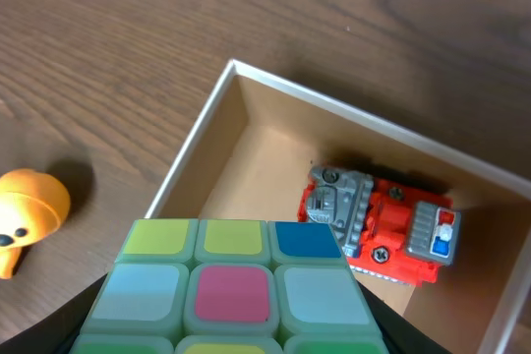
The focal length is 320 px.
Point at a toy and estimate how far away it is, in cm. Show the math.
Position in the image: (393, 221)
Endpoints: (364, 272), (390, 182)
Apparent size = sqrt((390 - 364)^2 + (272 - 182)^2) = 94 px
Actual size ≈ 6.1 cm
Distance from the camera = focal length * actual size / apparent size = 320 * 6.1 / 94 = 20.8 cm
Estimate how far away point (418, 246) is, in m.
0.17
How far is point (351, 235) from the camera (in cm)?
19.7
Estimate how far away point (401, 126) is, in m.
0.27
